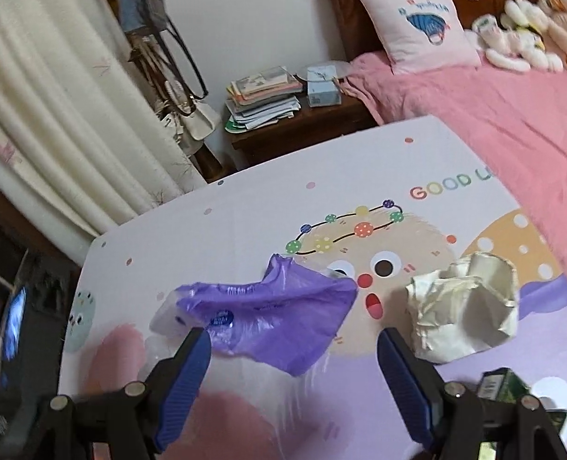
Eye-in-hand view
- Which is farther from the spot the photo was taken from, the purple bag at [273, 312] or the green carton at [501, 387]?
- The purple bag, it's more distant.
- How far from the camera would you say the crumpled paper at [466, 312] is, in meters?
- Maybe 0.152 m.
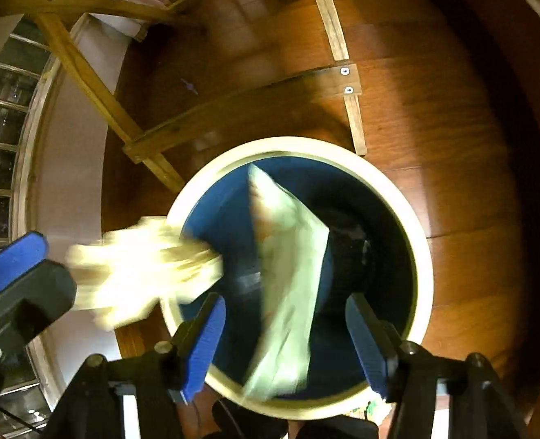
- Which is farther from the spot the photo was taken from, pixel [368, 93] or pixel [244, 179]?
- Pixel [368, 93], it's more distant.
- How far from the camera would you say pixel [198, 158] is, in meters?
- Maybe 0.523 m.
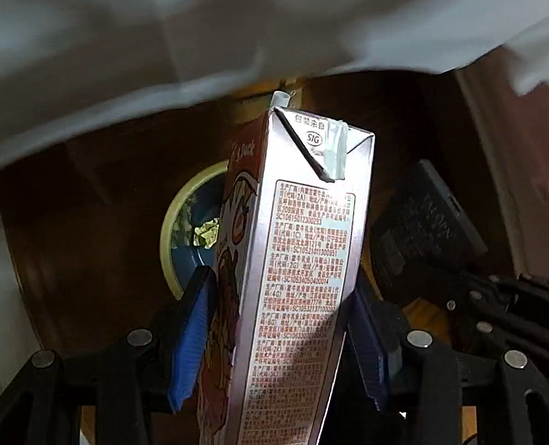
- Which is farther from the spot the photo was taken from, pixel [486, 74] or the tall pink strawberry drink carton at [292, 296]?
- Pixel [486, 74], it's more distant.
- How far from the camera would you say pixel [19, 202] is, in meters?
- Maybe 0.571 m.
